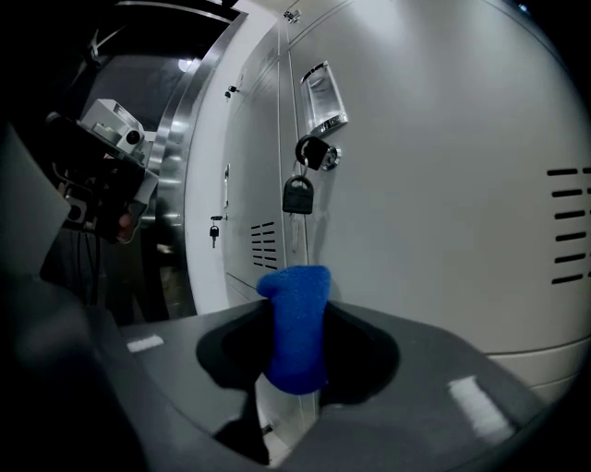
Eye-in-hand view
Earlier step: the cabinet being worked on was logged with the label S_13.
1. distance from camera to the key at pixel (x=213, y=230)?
Around 0.30 m
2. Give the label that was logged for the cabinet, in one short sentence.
The cabinet was logged with the label S_13.
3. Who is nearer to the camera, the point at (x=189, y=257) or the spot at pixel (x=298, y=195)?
The spot at pixel (x=298, y=195)
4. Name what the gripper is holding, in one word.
Cloth
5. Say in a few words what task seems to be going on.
Wiping a metal cabinet
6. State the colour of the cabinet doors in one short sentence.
The cabinet doors are grey.
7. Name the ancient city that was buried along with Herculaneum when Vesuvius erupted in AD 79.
Pompeii
